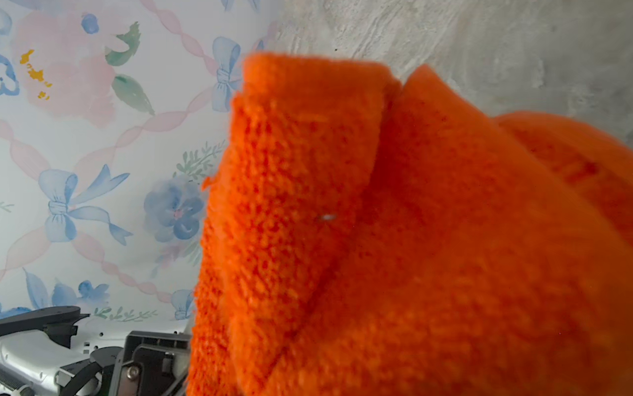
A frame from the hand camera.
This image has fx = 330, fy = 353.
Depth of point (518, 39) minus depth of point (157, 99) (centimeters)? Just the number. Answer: -34.2
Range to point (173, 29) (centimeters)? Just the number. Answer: 63.7
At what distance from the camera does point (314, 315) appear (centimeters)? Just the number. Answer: 6.8
